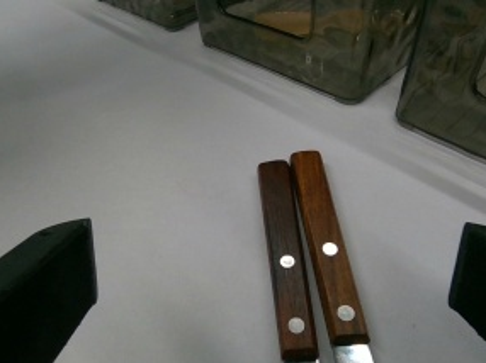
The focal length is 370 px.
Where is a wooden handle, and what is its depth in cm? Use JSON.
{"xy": [293, 306], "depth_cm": 13.3}
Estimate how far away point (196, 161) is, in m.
0.206
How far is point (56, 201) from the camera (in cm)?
19.8
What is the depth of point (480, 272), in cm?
7.7
